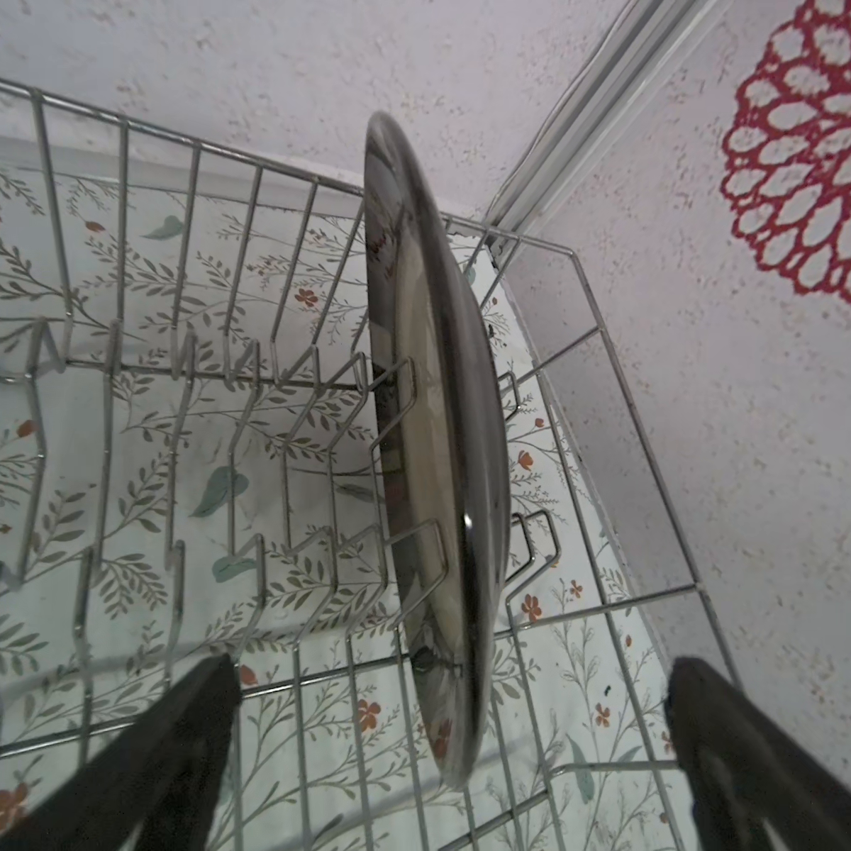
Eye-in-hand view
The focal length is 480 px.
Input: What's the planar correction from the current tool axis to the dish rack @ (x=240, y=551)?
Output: Left: 0.109 metres / down: 0.081 metres.
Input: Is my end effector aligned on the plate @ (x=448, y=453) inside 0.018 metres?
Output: No.
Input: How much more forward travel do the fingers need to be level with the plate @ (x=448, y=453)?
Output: 0.019 metres.
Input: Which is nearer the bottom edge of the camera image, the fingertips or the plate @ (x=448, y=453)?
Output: The fingertips.
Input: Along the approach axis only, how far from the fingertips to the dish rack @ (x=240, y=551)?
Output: 0.129 metres.
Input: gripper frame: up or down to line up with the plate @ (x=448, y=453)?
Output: Up.
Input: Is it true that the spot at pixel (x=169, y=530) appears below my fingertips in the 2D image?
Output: No.
